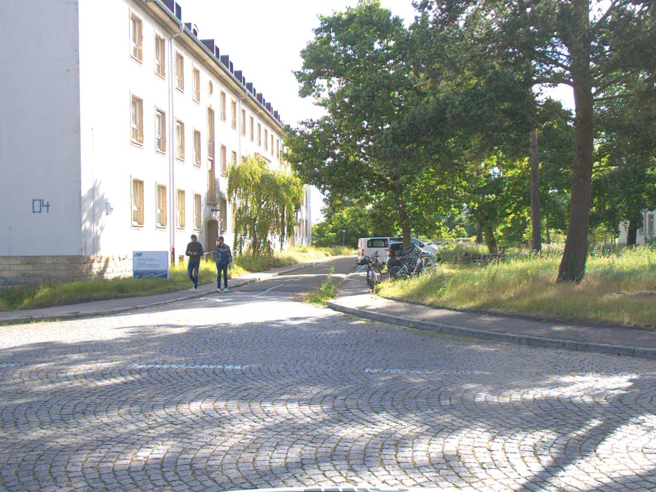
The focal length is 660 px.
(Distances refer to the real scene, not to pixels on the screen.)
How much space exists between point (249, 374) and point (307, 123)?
25915 millimetres

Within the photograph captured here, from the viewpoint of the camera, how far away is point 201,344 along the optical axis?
33.9ft

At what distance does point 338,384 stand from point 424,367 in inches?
61.0

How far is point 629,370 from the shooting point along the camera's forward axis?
8.01 m

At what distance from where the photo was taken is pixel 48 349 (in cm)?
976

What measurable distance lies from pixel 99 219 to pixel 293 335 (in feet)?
54.0

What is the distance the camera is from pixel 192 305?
674 inches

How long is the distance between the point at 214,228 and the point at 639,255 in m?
25.2

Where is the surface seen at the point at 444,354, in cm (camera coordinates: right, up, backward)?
(160, -142, -915)

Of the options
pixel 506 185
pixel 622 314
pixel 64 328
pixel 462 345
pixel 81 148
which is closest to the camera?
pixel 462 345

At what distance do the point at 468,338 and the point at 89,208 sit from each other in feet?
57.8

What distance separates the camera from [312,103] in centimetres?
3571

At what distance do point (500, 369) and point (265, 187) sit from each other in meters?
35.4

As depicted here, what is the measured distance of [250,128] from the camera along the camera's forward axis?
53.1 m

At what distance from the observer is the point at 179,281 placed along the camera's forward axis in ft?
79.1

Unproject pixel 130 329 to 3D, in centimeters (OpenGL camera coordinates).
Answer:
(-363, -146, -1213)

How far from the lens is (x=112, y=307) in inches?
689

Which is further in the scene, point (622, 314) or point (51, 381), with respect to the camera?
point (622, 314)

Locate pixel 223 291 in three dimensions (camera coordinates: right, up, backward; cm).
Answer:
(-351, -147, -2228)

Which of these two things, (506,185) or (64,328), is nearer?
(64,328)

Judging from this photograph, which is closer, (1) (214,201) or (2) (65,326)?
(2) (65,326)

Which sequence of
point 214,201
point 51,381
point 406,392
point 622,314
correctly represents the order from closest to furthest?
point 406,392 → point 51,381 → point 622,314 → point 214,201

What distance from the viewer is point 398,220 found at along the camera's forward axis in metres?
31.4
